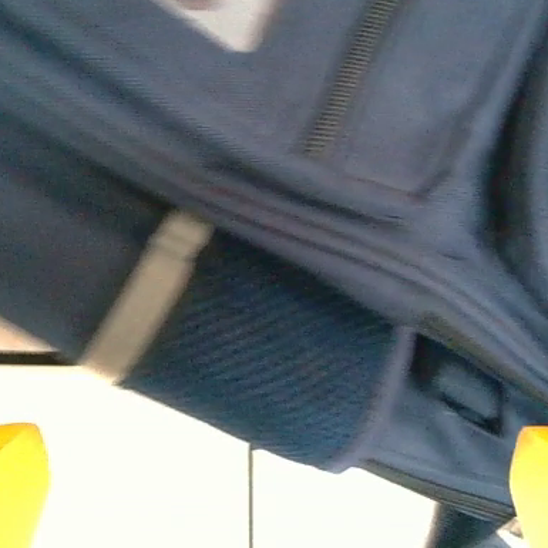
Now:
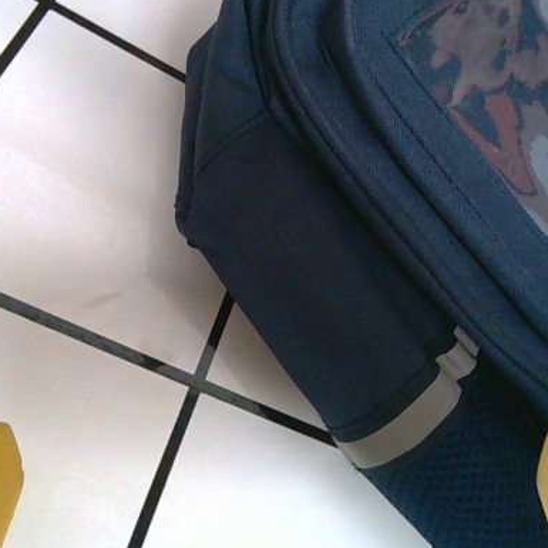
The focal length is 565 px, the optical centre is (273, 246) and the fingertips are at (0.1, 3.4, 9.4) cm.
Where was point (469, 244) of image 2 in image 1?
[125, 90]
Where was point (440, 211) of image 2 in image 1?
[70, 58]
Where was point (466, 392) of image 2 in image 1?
[200, 264]
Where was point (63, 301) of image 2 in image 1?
out of view
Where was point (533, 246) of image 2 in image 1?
[221, 71]
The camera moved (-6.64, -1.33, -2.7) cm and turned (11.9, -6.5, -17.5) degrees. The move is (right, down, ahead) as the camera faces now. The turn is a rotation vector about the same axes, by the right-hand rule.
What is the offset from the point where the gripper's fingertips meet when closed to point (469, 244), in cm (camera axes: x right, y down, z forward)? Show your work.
Match in image 1: (125, 90)
Lens distortion: small
Without the rotation = (125, 90) rotated by (-11.9, 6.5, 17.5) degrees = (229, 186)
Disparity in x = 229 - 469 = -240 px
Pixels from centre = 229 - 273 = -44 px
Depth = (focal length * move right - pixels from centre * move ahead) / disparity = (565 * (-6.64) - (-44) * (-2.7)) / (-240) = (-3751.6 - 118.8) / (-240) = -3870.4 / (-240) = 16.1 cm
Right of the camera = (x - centre x) * depth / focal length = (469 - 273) * 16.1 / 565 = 5.6 cm
Down from the camera = (y - centre y) * depth / focal length = (244 - 246) * 16.1 / 565 = -0.1 cm
Offset = (right, down, depth) - fingertips = (5.6, -0.1, 16.1) - (0.1, 3.4, 9.4) = (5.5, -3.5, 6.7) cm
Is that point where the fingertips would close? no
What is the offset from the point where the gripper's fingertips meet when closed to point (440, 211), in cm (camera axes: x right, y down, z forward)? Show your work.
Match in image 1: (70, 58)
Lens distortion: small
Without the rotation = (70, 58) rotated by (-11.9, 6.5, 17.5) degrees = (191, 145)
Disparity in x = 191 - 440 = -249 px
Pixels from centre = 191 - 273 = -82 px
Depth = (focal length * move right - pixels from centre * move ahead) / disparity = (565 * (-6.64) - (-82) * (-2.7)) / (-249) = (-3751.6 - 221.4) / (-249) = -3973 / (-249) = 16.0 cm
Right of the camera = (x - centre x) * depth / focal length = (440 - 273) * 16.0 / 565 = 4.7 cm
Down from the camera = (y - centre y) * depth / focal length = (211 - 246) * 16.0 / 565 = -1.0 cm
Offset = (right, down, depth) - fingertips = (4.7, -1.0, 16.0) - (0.1, 3.4, 9.4) = (4.6, -4.4, 6.6) cm
Is that point where the fingertips would close? no
